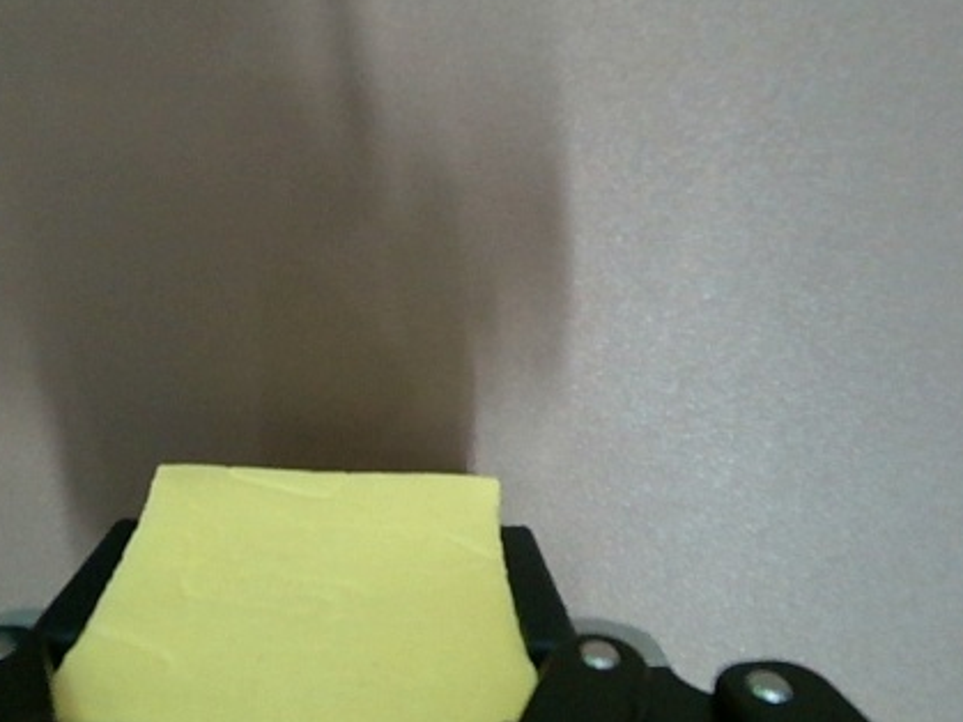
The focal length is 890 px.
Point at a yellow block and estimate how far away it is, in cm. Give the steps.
Pixel: (304, 633)
Edges: (83, 633), (518, 633)
Span in the image = 518 - 83 = 435 px
Real span ≈ 5.9 cm
Distance from the camera = focal length × real span / span in the image = 890 × 5.9 / 435 = 12.1 cm
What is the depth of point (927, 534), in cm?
17.0
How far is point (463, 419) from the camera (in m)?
0.170
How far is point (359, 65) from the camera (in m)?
0.152
